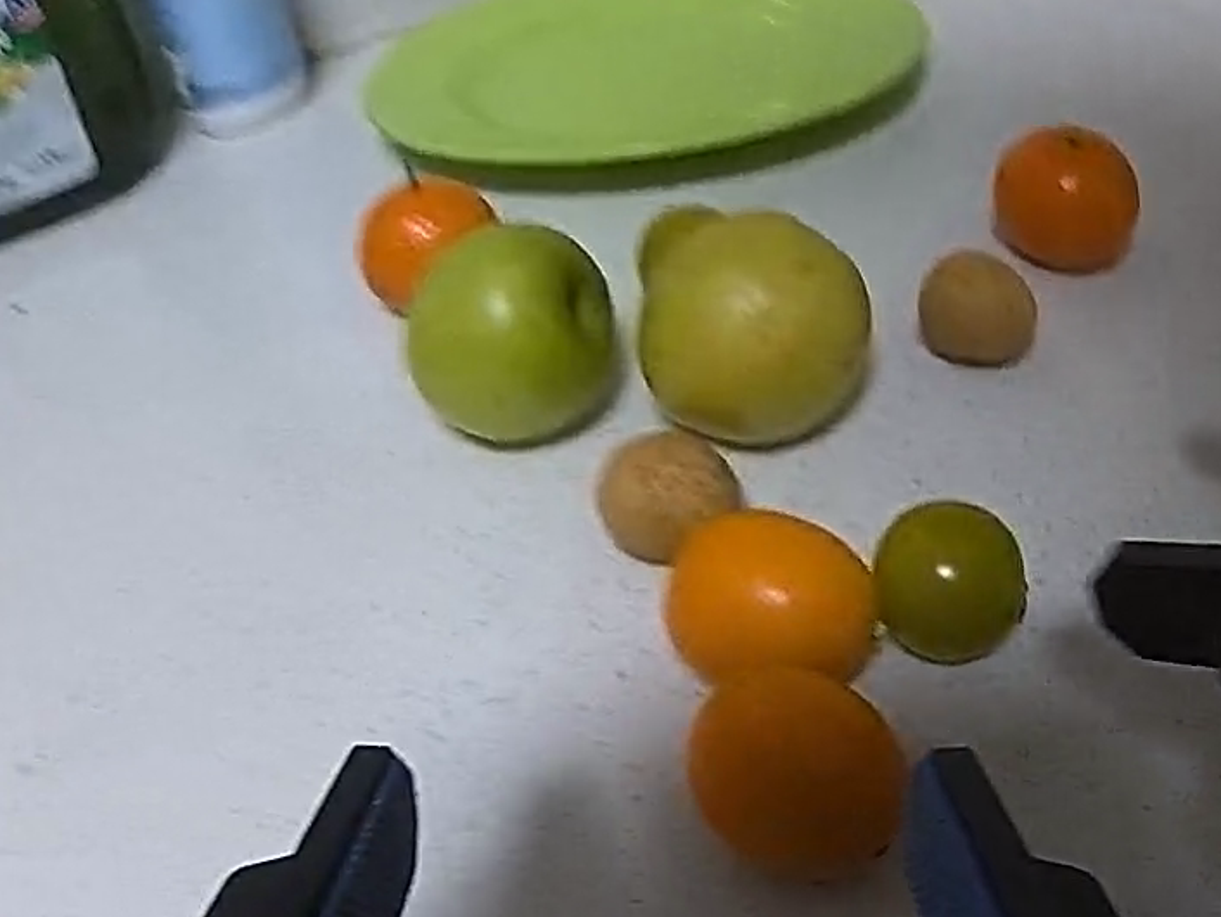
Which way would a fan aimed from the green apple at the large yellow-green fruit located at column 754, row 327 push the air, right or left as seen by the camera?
Right
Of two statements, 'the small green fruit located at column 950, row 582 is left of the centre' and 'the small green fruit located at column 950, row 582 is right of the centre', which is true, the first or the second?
The second
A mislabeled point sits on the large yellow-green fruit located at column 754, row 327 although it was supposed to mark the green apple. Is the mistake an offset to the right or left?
Right
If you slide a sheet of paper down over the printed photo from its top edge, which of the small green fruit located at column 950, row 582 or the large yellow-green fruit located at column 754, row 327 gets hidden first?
The large yellow-green fruit
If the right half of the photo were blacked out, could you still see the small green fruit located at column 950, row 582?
No
